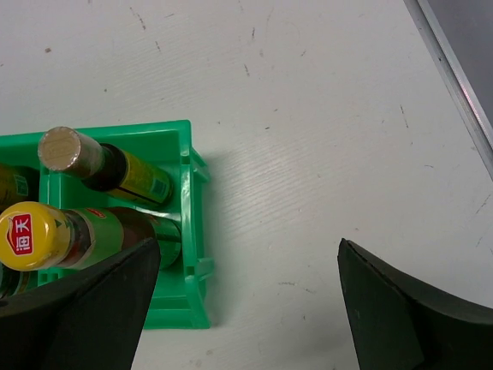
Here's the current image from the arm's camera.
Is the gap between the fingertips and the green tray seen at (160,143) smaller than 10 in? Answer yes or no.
yes
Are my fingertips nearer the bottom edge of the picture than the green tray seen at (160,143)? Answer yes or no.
yes
